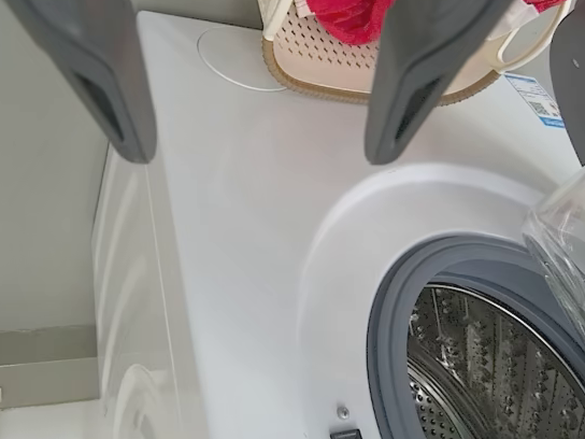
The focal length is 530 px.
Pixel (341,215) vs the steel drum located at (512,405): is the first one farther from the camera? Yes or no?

no

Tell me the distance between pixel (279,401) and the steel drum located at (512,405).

501 millimeters

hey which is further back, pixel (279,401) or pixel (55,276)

pixel (55,276)

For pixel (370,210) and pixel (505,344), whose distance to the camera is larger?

pixel (505,344)

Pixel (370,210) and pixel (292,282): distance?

146 millimeters

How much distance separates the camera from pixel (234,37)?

593 millimeters

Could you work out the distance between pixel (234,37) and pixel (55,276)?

594 millimeters

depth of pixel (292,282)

408 millimeters

